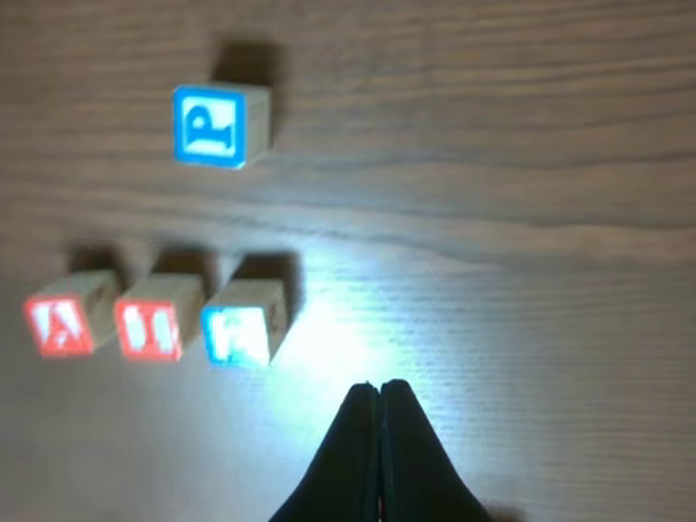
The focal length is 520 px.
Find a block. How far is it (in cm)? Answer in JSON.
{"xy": [221, 110], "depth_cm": 20.1}
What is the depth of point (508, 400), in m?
0.259
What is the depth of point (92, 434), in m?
0.308
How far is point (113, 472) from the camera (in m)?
0.316
